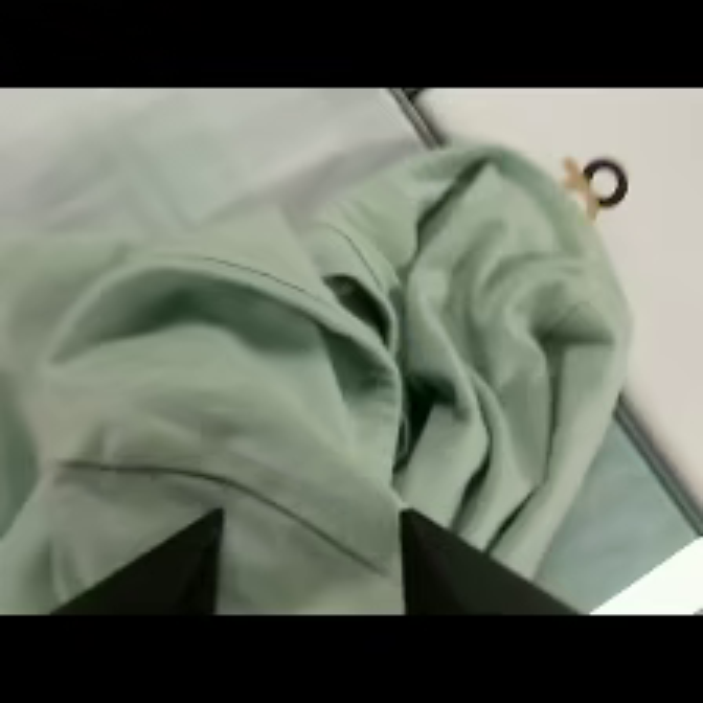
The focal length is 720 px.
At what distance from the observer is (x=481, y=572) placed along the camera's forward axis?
15.0 cm

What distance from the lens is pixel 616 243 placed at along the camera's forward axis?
307 mm

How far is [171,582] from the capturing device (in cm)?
14.6

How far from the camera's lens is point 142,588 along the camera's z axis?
0.141 metres

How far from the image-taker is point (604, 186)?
0.306m

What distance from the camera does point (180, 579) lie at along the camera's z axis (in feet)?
0.490
